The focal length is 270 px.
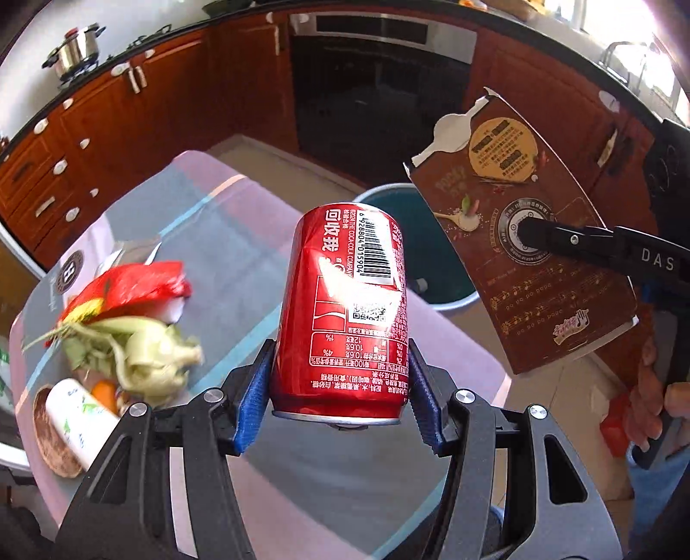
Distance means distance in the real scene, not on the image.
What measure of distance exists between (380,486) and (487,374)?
0.442 ft

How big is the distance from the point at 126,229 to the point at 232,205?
0.185 m

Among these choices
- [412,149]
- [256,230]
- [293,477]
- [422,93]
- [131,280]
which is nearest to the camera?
[293,477]

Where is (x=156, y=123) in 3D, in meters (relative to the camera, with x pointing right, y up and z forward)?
(-0.806, 0.701, 0.823)

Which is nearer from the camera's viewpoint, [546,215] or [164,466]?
[164,466]

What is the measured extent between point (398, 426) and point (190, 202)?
1.210 ft

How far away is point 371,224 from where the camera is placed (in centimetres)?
11.2

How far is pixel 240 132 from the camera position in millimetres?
1204

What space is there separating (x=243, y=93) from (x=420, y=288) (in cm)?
113.3

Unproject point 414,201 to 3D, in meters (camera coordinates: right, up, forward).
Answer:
(0.132, 0.135, 0.429)

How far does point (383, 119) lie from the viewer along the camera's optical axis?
0.663m

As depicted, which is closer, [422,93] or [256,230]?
[256,230]

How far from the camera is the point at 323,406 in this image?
81 millimetres

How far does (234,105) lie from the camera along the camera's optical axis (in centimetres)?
105.2

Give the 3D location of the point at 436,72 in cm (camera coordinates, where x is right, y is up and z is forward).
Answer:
(23.3, 49.0, 44.9)

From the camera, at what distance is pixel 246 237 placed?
0.286 m

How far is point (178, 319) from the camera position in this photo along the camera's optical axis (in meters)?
0.229

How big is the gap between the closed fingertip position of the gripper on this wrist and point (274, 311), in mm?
122

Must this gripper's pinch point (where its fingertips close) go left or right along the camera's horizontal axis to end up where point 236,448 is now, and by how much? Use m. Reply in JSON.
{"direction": "left", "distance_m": 0.029}

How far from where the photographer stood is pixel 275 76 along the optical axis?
2.498ft

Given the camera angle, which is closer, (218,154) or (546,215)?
(546,215)

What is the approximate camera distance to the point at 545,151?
0.111 m

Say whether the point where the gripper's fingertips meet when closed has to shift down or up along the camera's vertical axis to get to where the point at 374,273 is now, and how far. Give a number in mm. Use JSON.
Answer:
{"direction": "up", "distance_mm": 37}

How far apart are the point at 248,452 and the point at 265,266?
0.585ft

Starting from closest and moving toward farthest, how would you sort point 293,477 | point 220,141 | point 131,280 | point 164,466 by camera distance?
point 164,466 → point 293,477 → point 131,280 → point 220,141

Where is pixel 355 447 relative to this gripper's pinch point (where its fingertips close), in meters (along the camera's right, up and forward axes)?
(0.015, -0.095, 0.045)

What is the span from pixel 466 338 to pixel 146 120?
133.5 centimetres
